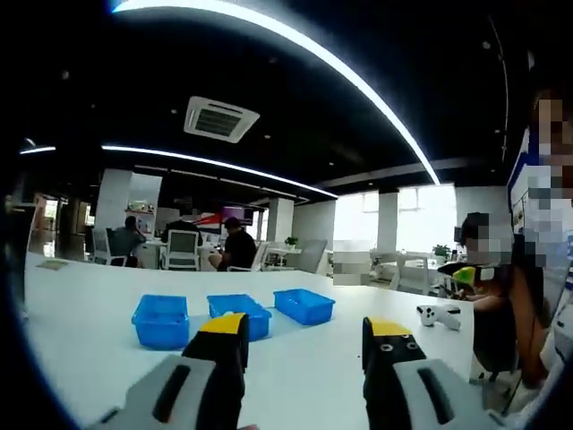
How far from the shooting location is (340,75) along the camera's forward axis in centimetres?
146.4

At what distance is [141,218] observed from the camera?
270.6 centimetres

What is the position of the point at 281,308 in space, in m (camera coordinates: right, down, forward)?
(-0.059, 0.230, 0.546)

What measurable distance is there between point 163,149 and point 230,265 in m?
2.81

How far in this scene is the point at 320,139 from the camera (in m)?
2.94

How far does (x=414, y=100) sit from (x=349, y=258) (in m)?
3.81

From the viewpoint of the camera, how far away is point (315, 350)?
0.34 meters

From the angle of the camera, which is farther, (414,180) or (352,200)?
(352,200)

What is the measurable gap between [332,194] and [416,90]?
13.812 ft

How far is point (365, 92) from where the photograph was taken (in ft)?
4.86

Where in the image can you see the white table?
(81, 296)

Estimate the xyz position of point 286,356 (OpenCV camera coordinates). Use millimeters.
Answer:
(-28, 235, 305)

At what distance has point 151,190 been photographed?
291.8 centimetres

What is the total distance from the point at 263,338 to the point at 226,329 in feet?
1.12

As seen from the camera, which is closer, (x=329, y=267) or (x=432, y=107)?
(x=432, y=107)

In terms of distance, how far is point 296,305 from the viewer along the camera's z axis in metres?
0.49

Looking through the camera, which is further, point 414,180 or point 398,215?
point 398,215

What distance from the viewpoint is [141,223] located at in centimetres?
268.0
